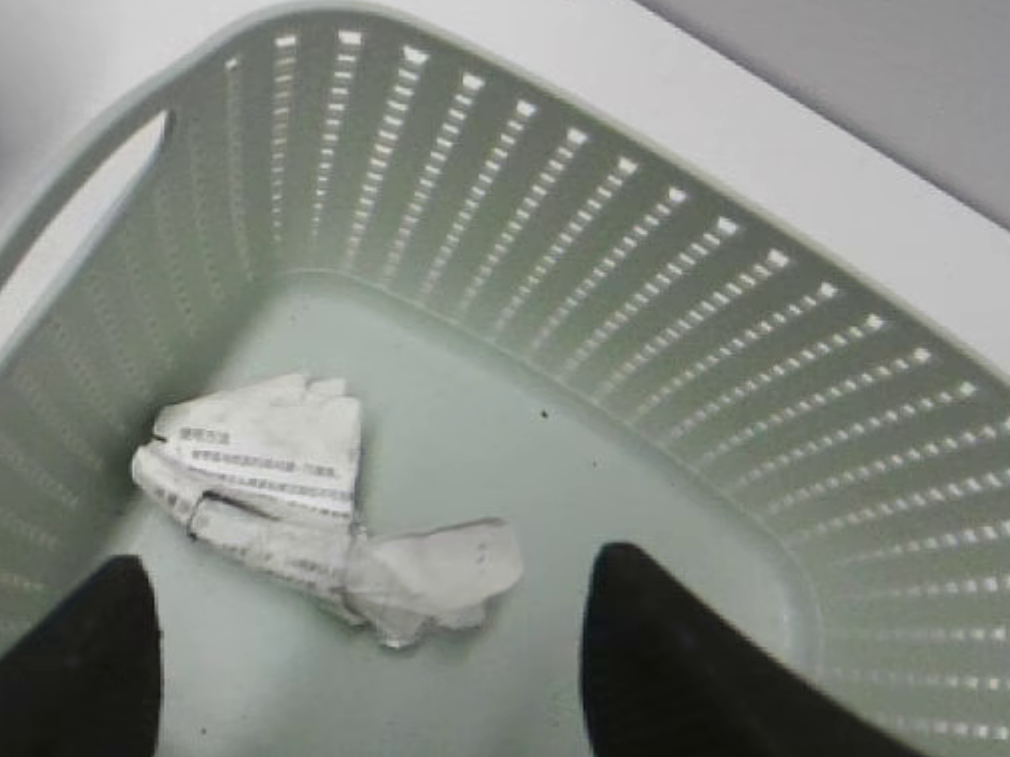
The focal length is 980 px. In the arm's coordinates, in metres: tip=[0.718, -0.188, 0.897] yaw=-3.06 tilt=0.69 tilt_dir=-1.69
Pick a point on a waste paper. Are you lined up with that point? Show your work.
Waste paper: at (311, 501)
Going straight down, the gripper lands at: (291, 646)
Error right in the picture ≈ 0.001 m
Error up in the picture ≈ 0.030 m
Picture right, in the arm's axes = (cos(yaw), sin(yaw)) = (cos(-3.06), sin(-3.06)) = (-0.997, -0.082)
Picture up, in the arm's axes = (-sin(yaw), cos(yaw)) = (0.082, -0.997)
Move = error right * picture right + error up * picture up = 0.001 * (-0.997, -0.082) + 0.030 * (0.082, -0.997) = (0.001, -0.030) m
Target = tip + move = (0.718, -0.188) + (0.001, -0.030) = (0.719, -0.218) m
Length of the move = sqrt(0.001^2 + (-0.030)^2) = 0.030 m
Lined up (within 0.02 m)? 0.030 >= 0.02, so no
